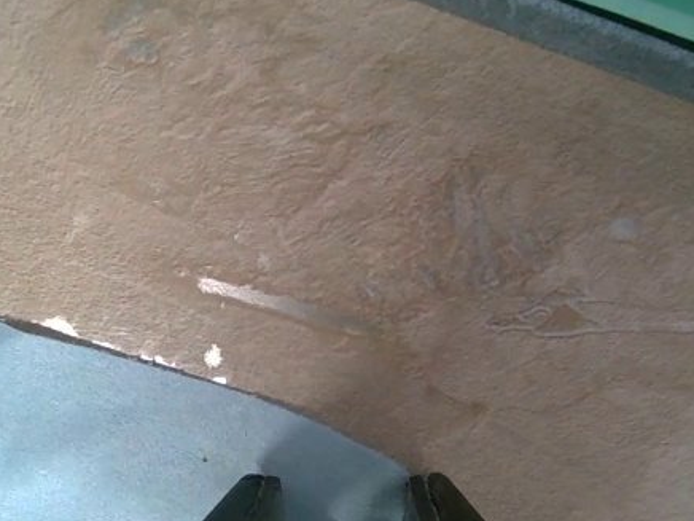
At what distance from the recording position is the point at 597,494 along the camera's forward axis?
91mm

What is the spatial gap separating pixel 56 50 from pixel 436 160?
0.176ft

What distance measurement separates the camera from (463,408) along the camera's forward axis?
9.0 cm

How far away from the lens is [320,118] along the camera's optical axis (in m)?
0.08

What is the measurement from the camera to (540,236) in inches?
3.32

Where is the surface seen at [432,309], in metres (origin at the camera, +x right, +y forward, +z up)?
(0.012, 0.088, -0.007)

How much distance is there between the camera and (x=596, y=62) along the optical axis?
3.13 inches

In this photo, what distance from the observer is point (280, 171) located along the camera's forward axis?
0.09m

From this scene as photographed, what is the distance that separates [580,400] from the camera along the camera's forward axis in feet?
0.29

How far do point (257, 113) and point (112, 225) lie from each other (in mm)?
26

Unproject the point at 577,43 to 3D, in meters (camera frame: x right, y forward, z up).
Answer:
(0.028, 0.078, 0.027)

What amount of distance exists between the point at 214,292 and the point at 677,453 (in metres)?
0.07

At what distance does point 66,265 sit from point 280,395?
0.04 meters

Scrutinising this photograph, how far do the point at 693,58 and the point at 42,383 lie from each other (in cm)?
10.1

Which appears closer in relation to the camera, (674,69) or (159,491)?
(674,69)

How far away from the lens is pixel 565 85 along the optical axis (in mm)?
80

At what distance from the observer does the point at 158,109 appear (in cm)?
8.5

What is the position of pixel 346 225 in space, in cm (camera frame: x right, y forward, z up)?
(0.0, 8.6, 0.5)
